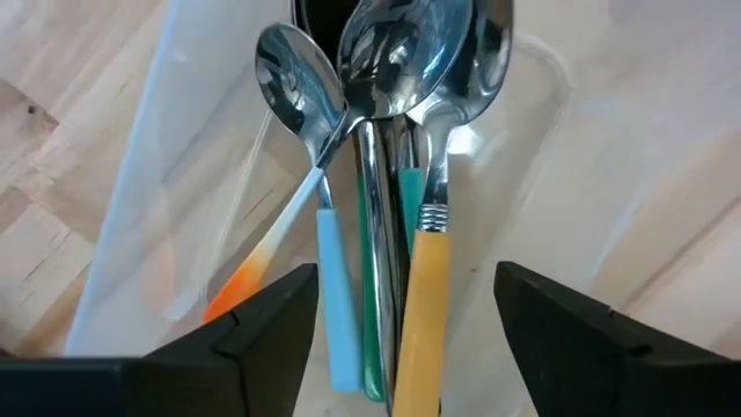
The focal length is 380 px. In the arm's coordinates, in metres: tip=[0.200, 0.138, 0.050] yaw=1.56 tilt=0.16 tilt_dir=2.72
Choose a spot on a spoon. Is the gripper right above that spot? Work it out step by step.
Spoon: pixel (461, 97)
Going straight down, the gripper lands at: (396, 247)
Error right in the image ≈ 0.020 m
Error up in the image ≈ 0.053 m
Image right, in the arm's axes = (cos(yaw), sin(yaw)) = (cos(1.56), sin(1.56)) = (0.011, 1.000)
Image up, in the arm's axes = (-sin(yaw), cos(yaw)) = (-1.000, 0.011)
Move = error right × image right + error up × image up = 0.020 × (0.011, 1.000) + 0.053 × (-1.000, 0.011) = (-0.053, 0.021) m
Goal = tip + move = (0.200, 0.138) + (-0.053, 0.021) = (0.147, 0.159) m
Length of the move = √((-0.053)² + 0.021²) = 0.057 m
Lined up (within 0.02 m)? 0.057 ≥ 0.02, so no
